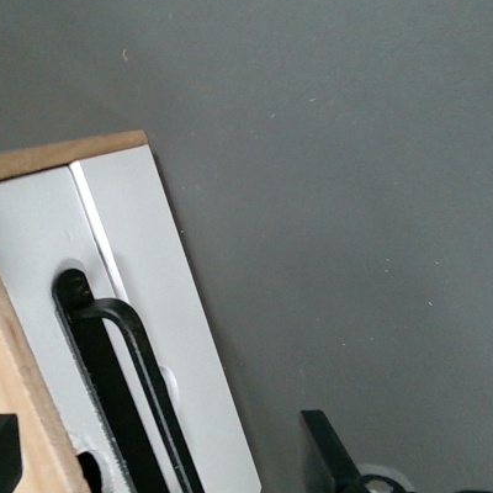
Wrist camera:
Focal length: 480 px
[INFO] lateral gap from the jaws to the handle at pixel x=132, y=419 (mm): left 24
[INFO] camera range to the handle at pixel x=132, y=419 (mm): 280
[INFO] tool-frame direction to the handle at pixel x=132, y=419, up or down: down
